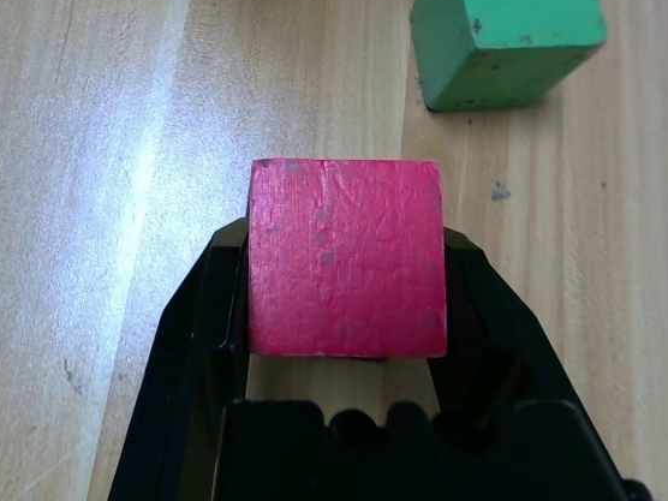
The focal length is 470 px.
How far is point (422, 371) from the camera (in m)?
0.14
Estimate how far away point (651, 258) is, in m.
0.15
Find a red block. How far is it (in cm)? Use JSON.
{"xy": [349, 279], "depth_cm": 10.1}
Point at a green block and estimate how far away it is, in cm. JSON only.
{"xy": [506, 13], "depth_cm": 13.0}
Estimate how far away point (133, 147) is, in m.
0.16
